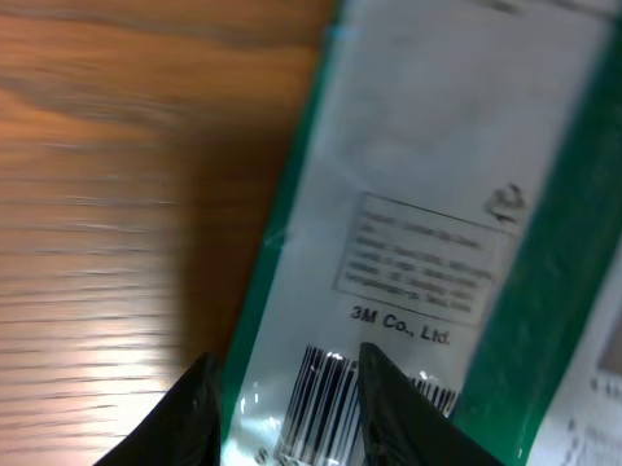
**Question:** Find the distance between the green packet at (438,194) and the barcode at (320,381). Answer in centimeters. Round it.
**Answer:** about 5 centimeters

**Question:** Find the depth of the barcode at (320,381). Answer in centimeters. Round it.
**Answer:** about 10 centimeters

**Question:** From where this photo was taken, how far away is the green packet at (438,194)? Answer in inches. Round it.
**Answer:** about 4 inches

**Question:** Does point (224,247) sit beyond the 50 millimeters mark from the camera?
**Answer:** yes

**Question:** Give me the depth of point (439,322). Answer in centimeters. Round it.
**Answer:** about 10 centimeters

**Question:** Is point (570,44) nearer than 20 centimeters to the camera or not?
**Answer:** yes

